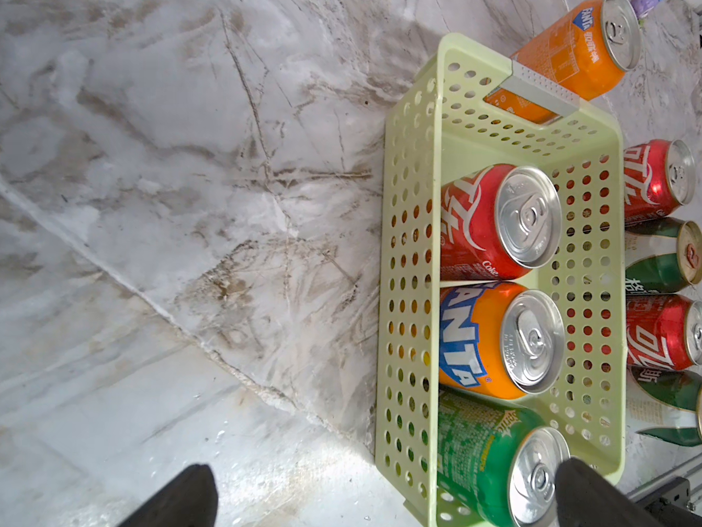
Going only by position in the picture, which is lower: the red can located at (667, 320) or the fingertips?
the fingertips
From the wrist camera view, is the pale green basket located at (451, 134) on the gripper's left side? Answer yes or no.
no
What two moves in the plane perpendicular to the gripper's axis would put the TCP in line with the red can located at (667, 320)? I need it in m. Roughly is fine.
right 0.25 m and down 0.08 m
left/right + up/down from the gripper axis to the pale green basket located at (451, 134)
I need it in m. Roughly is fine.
right 0.06 m and up 0.05 m
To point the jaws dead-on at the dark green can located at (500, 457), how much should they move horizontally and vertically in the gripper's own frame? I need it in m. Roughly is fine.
right 0.06 m and down 0.08 m
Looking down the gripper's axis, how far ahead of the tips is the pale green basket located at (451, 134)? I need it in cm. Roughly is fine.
28 cm
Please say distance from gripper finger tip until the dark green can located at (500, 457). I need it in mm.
121 mm
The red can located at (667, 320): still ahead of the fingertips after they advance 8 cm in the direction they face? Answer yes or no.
yes
